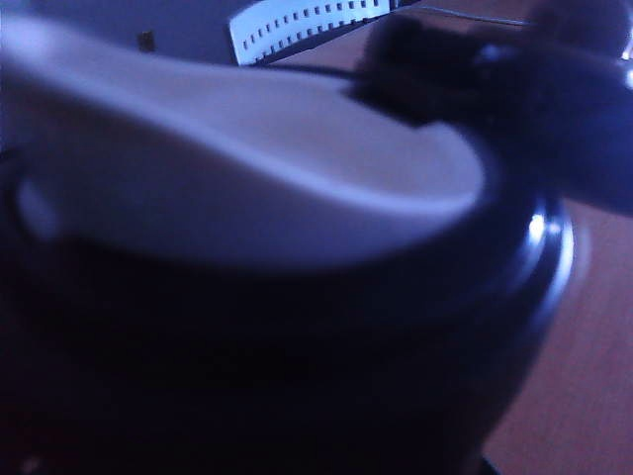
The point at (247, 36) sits 74.2 centimetres from the camera.
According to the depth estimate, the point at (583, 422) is 24.0 centimetres from the camera.
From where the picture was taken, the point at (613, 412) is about 24.5 centimetres away.
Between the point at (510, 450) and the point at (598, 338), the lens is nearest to the point at (510, 450).
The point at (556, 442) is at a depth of 23.1 centimetres.
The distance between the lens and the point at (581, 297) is 31.5 centimetres.
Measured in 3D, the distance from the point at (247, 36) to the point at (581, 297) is 64.2 centimetres.
